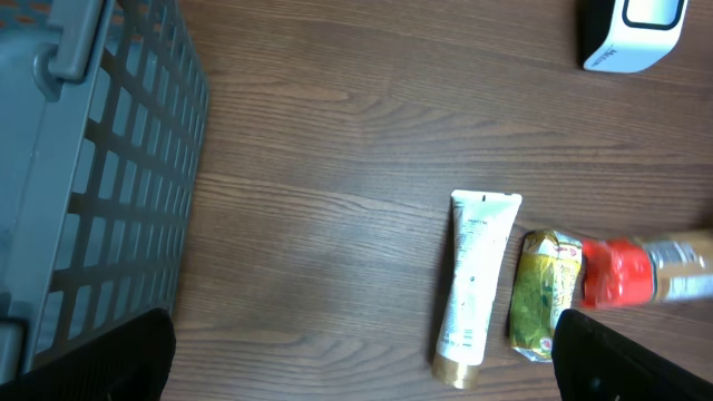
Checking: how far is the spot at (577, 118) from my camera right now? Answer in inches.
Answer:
18.2 in.
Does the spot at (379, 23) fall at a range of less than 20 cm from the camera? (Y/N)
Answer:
N.
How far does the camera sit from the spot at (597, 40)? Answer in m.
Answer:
0.436 m.
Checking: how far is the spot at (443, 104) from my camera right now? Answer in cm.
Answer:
44.4 cm.
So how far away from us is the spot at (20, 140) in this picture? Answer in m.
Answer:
0.379 m.
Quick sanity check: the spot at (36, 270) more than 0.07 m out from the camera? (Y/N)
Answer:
Y.
